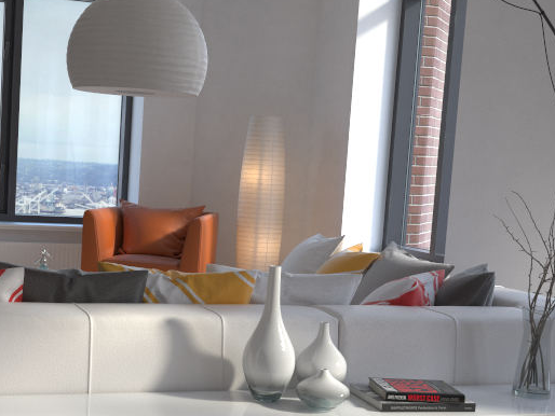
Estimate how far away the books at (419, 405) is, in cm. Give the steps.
Edge pixels: (350, 391), (474, 411)
Real span: about 38.3 cm
Apparent span = sqrt((474 - 350)^2 + (411 - 391)^2) = 126 px
Focal length: about 960 px
Depth = focal length * real span / apparent span = 960 * 38.3 / 126 = 291.8 cm
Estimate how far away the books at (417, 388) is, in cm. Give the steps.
Edge pixels: (371, 388), (461, 392)
Real span: about 27.1 cm
Apparent span = sqrt((461 - 371)^2 + (392 - 388)^2) = 90 px
Depth = focal length * real span / apparent span = 960 * 27.1 / 90 = 289.1 cm
